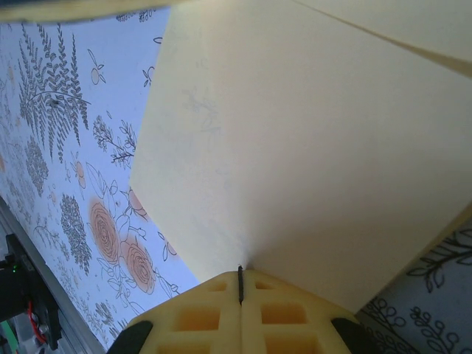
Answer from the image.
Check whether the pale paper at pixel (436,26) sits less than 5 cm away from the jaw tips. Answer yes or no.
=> no
